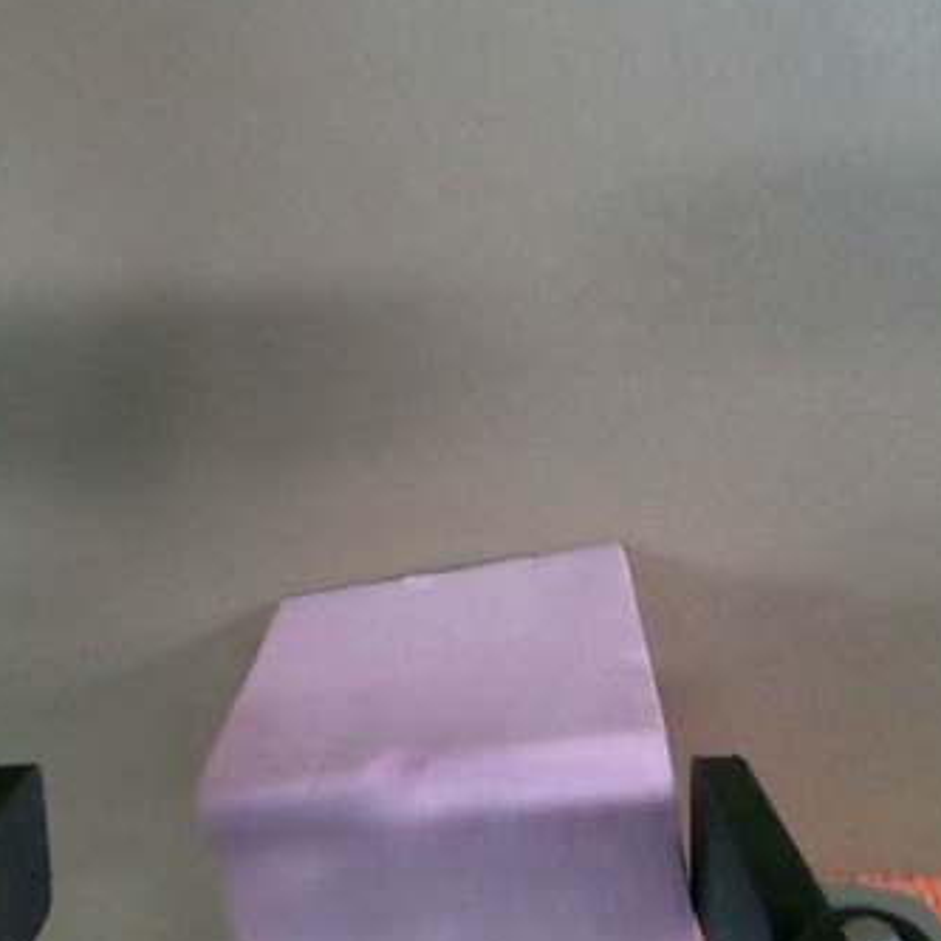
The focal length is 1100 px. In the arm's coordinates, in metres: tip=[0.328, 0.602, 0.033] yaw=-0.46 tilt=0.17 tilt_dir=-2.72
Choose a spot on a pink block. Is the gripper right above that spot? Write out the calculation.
Pink block: pixel (450, 823)
Where the gripper would land: (372, 772)
Offset right in the picture ≈ 0.014 m
Offset up in the picture ≈ 0.008 m (measured parallel to the ground, though from here the point appears below the landing spot)
Picture right, in the arm's axes = (cos(yaw), sin(yaw)) = (cos(-0.46), sin(-0.46)) = (0.896, -0.444)
Picture up, in the arm's axes = (-sin(yaw), cos(yaw)) = (0.444, 0.896)
Move = offset right × picture right + offset up × picture up = 0.014 × (0.896, -0.444) + 0.008 × (0.444, 0.896) = (0.016, 0.001) m
Target = tip + move = (0.328, 0.602) + (0.016, 0.001) = (0.344, 0.603) m
Length of the move = √(0.016² + 0.001²) = 0.016 m
Lined up (within 0.02 m)? 0.016 < 0.02, so yes
